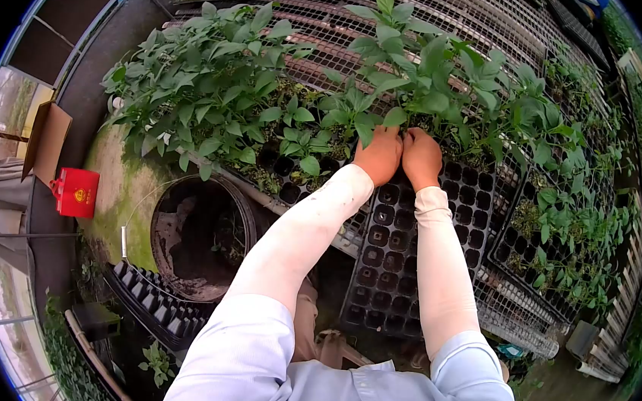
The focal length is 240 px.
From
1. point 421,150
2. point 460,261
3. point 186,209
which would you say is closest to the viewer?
point 460,261

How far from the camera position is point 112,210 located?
1.012 m

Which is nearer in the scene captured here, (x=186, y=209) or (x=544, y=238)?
(x=544, y=238)

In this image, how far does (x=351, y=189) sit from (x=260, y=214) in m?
0.255

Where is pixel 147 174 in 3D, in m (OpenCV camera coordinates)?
(-0.893, -0.143, 0.956)

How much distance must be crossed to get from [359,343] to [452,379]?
654mm

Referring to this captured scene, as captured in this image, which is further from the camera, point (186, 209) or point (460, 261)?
point (186, 209)

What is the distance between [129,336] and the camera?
3.094 ft

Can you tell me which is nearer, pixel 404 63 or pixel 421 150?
pixel 404 63

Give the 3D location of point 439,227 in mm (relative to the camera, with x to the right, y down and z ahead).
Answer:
(182, 40, 325)

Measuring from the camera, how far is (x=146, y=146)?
0.741 metres

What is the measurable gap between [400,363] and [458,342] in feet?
2.271

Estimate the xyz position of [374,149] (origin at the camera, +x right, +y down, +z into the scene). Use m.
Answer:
(0.092, -0.089, 0.391)

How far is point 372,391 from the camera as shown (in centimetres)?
19.0

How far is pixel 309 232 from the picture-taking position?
28.5 cm

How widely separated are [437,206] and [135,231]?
130.1 centimetres

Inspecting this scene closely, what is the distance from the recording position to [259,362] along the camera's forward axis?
159mm

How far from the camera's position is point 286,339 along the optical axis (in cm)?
19.6

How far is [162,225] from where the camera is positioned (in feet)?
1.790

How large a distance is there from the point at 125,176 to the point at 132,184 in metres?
0.134

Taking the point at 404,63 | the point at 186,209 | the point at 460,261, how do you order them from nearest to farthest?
the point at 404,63, the point at 460,261, the point at 186,209

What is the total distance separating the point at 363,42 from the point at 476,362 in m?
0.451

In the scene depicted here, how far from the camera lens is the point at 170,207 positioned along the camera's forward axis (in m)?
0.554
